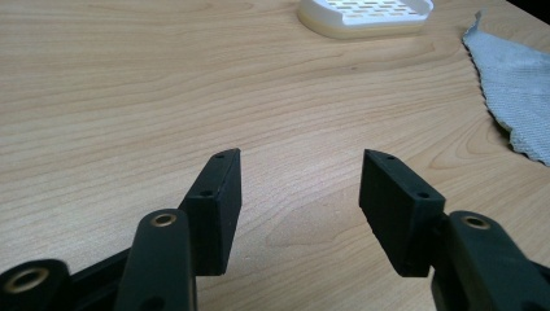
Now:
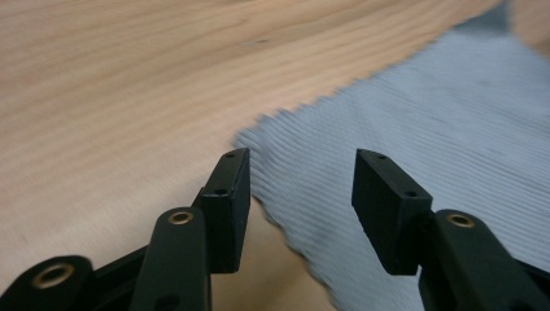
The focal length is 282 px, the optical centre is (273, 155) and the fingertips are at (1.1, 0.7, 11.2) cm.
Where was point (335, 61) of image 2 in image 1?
[403, 88]
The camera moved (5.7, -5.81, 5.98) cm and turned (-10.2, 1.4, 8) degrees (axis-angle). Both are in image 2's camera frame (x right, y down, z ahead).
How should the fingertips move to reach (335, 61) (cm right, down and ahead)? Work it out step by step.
Same point in image 1: (403, 88)
Lens distortion: small
Without the rotation = (403, 88) rotated by (10.2, -1.4, -8) degrees = (388, 15)
Parallax in x = 388 - 335 = 53 px
Pixels from centre = 388 - 273 = 115 px
Depth = (focal length * move right - pixels from centre * move ahead) / parallax = (282 * 5.7 - 115 * 5.98) / 53 = (1607.4 - 687.7) / 53 = 919.7 / 53 = 17.4 cm
Right of the camera = (x - centre x) * depth / focal length = (335 - 273) * 17.4 / 282 = 3.8 cm
Down from the camera = (y - centre y) * depth / focal length = (61 - 155) * 17.4 / 282 = -5.8 cm
Offset = (right, down, depth) - fingertips = (3.8, -5.8, 17.4) - (1.1, 0.7, 11.2) = (2.7, -6.5, 6.2) cm
Would the fingertips close on that exact spot? no
